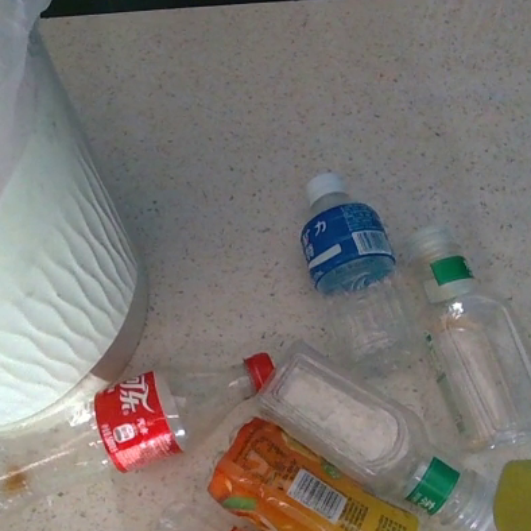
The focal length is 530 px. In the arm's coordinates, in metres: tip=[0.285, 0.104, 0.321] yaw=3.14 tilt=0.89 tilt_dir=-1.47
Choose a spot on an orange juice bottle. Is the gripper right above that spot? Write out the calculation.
Orange juice bottle: at (311, 496)
Spot straight below the gripper: (285, 520)
Offset right in the image ≈ 0.017 m
Offset up in the image ≈ 0.013 m
Image right, in the arm's axes = (cos(yaw), sin(yaw)) = (cos(3.14), sin(3.14)) = (-1.000, 0.002)
Image up, in the arm's axes = (-sin(yaw), cos(yaw)) = (-0.002, -1.000)
Move = offset right × image right + offset up × image up = 0.017 × (-1.000, 0.002) + 0.013 × (-0.002, -1.000) = (-0.017, -0.013) m
New position = tip + move = (0.285, 0.104) + (-0.017, -0.013) = (0.268, 0.091) m
Length of the move = √((-0.017)² + (-0.013)²) = 0.021 m
Lined up (within 0.02 m)? 0.021 ≥ 0.02, so no
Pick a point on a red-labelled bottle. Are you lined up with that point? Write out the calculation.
Red-labelled bottle: at (136, 429)
Spot straight below the gripper: (285, 520)
Offset right in the image ≈ -0.095 m
Offset up in the image ≈ 0.057 m
Image right, in the arm's axes = (cos(yaw), sin(yaw)) = (cos(3.14), sin(3.14)) = (-1.000, 0.002)
Image up, in the arm's axes = (-sin(yaw), cos(yaw)) = (-0.002, -1.000)
Move = offset right × image right + offset up × image up = -0.095 × (-1.000, 0.002) + 0.057 × (-0.002, -1.000) = (0.095, -0.057) m
New position = tip + move = (0.285, 0.104) + (0.095, -0.057) = (0.380, 0.047) m
Length of the move = √(0.095² + (-0.057)²) = 0.111 m
Lined up (within 0.02 m)? 0.111 ≥ 0.02, so no
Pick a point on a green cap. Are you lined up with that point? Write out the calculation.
Green cap: at (433, 485)
Spot straight below the gripper: (285, 520)
Offset right in the image ≈ 0.093 m
Offset up in the image ≈ 0.018 m
Image right, in the arm's axes = (cos(yaw), sin(yaw)) = (cos(3.14), sin(3.14)) = (-1.000, 0.002)
Image up, in the arm's axes = (-sin(yaw), cos(yaw)) = (-0.002, -1.000)
Move = offset right × image right + offset up × image up = 0.093 × (-1.000, 0.002) + 0.018 × (-0.002, -1.000) = (-0.093, -0.018) m
New position = tip + move = (0.285, 0.104) + (-0.093, -0.018) = (0.192, 0.086) m
Length of the move = √((-0.093)² + (-0.018)²) = 0.095 m
Lined up (within 0.02 m)? 0.095 ≥ 0.02, so no
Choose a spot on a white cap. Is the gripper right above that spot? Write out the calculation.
White cap: at (326, 186)
Spot straight below the gripper: (285, 520)
Offset right in the image ≈ 0.045 m
Offset up in the image ≈ 0.239 m
Image right, in the arm's axes = (cos(yaw), sin(yaw)) = (cos(3.14), sin(3.14)) = (-1.000, 0.002)
Image up, in the arm's axes = (-sin(yaw), cos(yaw)) = (-0.002, -1.000)
Move = offset right × image right + offset up × image up = 0.045 × (-1.000, 0.002) + 0.239 × (-0.002, -1.000) = (-0.045, -0.239) m
New position = tip + move = (0.285, 0.104) + (-0.045, -0.239) = (0.240, -0.135) m
Length of the move = √((-0.045)² + (-0.239)²) = 0.243 m
Lined up (within 0.02 m)? 0.243 ≥ 0.02, so no
